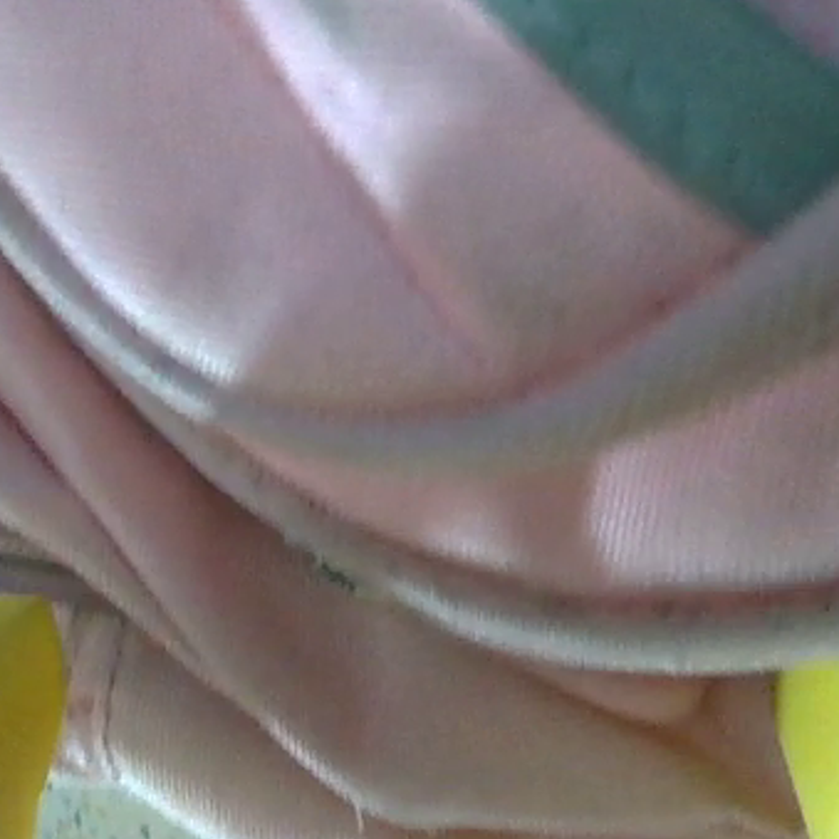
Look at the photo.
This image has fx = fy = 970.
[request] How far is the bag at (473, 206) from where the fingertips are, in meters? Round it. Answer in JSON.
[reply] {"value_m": 0.05}
